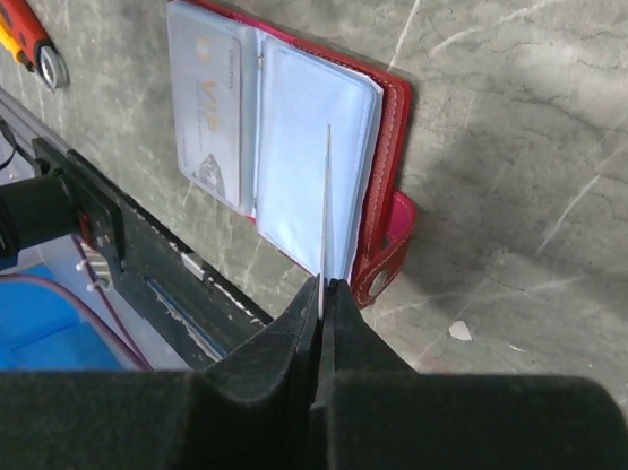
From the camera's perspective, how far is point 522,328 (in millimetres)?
163

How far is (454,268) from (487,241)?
0.019 meters

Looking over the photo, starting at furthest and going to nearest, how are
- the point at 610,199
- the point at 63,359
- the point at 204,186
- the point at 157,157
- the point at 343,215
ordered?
the point at 63,359
the point at 157,157
the point at 204,186
the point at 343,215
the point at 610,199

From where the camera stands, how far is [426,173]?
17.1 centimetres

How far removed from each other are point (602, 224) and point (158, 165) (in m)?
0.287

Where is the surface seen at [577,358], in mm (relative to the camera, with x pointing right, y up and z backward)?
(84, -39, -150)

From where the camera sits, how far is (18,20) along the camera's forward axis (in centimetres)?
42.7

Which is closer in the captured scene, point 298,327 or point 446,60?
point 298,327

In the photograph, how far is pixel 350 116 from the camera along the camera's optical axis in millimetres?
179

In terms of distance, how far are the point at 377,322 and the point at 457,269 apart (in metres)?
0.058

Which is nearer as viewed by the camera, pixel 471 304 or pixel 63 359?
pixel 471 304

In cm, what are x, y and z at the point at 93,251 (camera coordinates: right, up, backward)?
(-23.2, -1.7, -53.4)

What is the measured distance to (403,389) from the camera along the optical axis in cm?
3.2

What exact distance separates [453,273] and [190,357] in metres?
0.293

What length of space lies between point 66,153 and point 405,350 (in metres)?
0.423

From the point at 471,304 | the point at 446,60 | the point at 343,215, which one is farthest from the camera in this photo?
the point at 343,215

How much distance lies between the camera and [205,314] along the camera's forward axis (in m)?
0.371

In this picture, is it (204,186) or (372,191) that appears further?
(204,186)

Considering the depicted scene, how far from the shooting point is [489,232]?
0.160 metres

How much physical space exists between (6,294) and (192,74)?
0.593 metres

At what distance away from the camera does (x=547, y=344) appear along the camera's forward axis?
0.517 feet

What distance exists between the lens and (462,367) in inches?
7.49

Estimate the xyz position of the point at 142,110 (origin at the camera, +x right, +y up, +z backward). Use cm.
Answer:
(-11.4, 8.4, -33.4)
